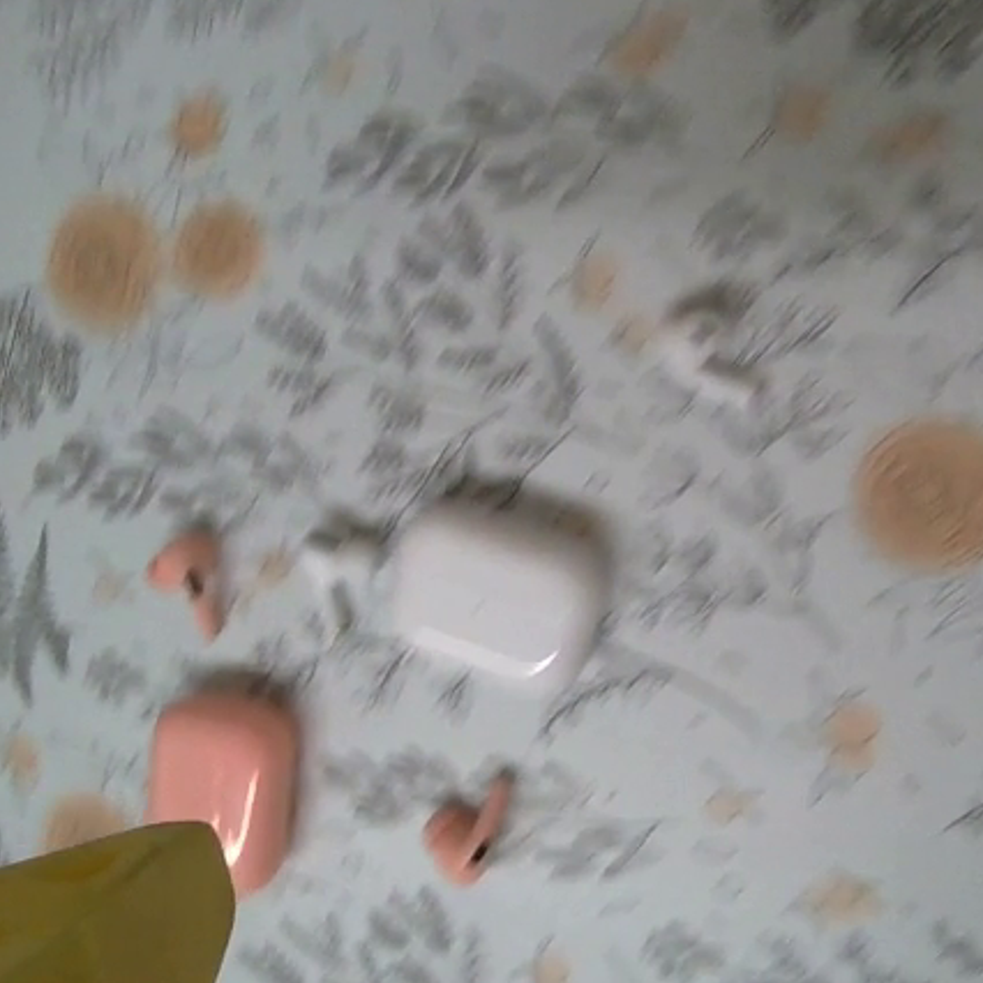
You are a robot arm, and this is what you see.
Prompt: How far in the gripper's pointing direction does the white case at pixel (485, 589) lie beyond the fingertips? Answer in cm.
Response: Approximately 14.6 cm.

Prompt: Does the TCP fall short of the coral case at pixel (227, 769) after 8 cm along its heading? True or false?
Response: True.

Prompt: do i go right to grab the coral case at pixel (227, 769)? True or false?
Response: False.

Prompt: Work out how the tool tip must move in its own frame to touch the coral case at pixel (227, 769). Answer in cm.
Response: 11.6 cm left; 10.7 cm down; 13.7 cm forward.

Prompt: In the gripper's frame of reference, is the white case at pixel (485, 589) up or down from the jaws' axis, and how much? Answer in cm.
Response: 5.1 cm down.

